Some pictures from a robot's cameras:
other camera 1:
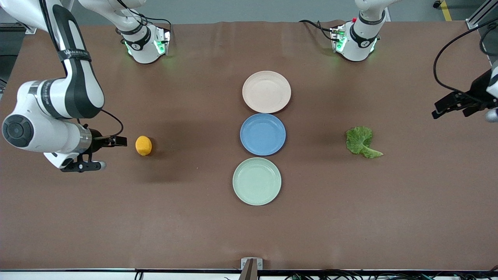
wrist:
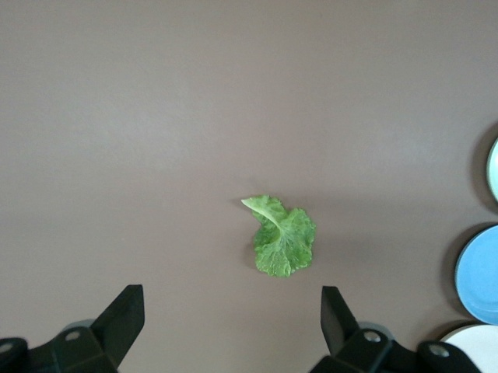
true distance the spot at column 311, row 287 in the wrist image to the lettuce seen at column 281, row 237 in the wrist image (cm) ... 12
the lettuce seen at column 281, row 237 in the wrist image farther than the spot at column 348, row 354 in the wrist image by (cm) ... 45
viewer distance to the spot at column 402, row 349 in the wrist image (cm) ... 11
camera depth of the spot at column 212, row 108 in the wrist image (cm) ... 53
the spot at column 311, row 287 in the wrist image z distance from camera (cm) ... 57
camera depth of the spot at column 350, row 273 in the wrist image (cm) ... 57
